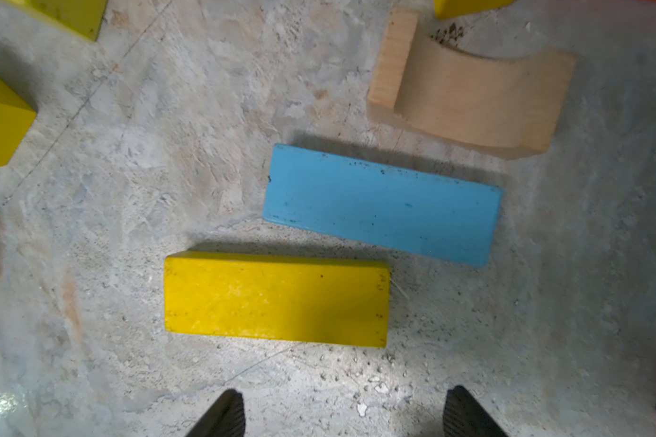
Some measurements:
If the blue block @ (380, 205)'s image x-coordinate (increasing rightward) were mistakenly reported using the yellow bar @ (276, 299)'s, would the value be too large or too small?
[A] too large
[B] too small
B
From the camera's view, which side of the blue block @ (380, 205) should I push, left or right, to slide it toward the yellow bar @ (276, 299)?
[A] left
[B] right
B
